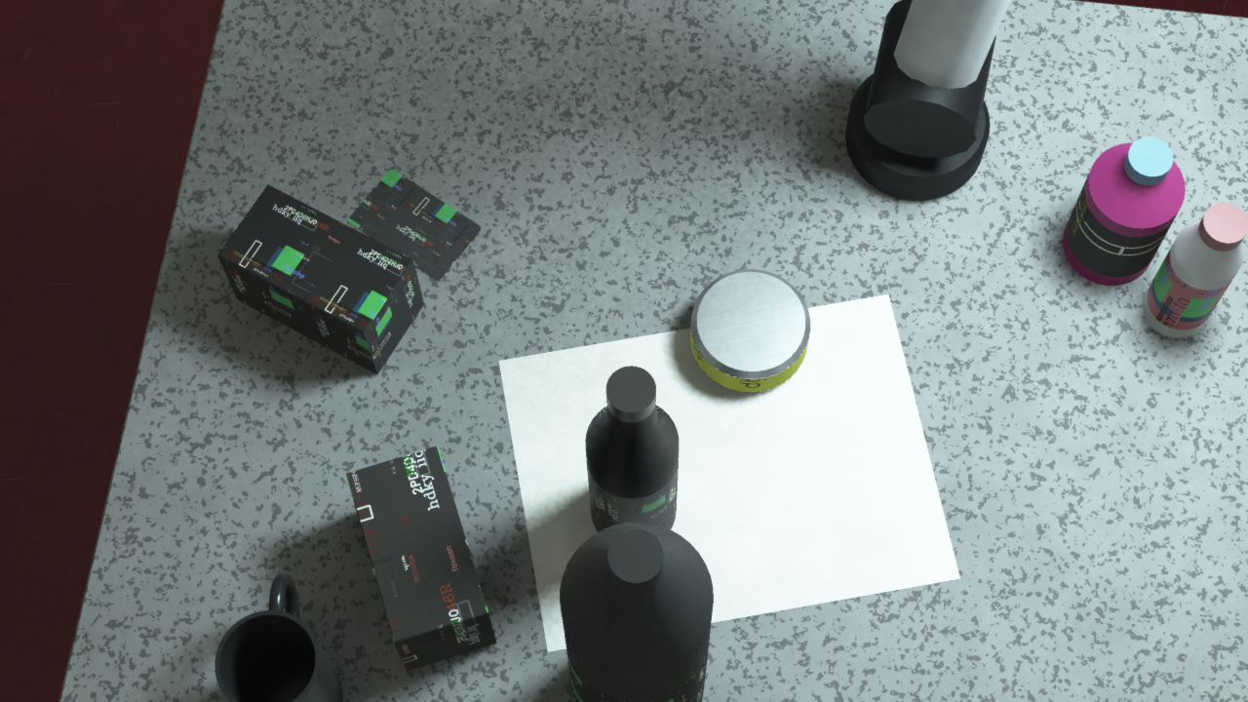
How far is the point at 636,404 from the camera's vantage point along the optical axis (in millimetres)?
1203

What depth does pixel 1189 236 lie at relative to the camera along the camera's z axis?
1.370m

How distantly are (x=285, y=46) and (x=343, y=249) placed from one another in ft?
0.769

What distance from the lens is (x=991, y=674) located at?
1373 mm

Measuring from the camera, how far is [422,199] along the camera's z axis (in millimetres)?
1514

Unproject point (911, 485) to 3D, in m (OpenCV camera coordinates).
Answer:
(0.202, 0.094, 1.425)

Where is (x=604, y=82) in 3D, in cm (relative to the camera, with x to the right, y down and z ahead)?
(-1.5, -20.6, 155.2)

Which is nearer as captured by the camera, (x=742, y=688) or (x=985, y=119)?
(x=742, y=688)

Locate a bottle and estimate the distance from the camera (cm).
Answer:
(1123, 212), 139.0 cm

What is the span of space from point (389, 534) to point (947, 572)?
38.5cm

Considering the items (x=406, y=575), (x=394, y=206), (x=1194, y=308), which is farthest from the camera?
(x=394, y=206)

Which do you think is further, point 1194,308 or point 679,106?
point 679,106

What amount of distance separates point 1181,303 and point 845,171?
26.6 centimetres

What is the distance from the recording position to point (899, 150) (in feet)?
4.789

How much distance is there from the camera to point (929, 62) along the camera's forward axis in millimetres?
1370

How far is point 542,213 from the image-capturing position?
4.953 feet

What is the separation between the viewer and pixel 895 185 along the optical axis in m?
1.491

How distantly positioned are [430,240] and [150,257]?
0.992 meters
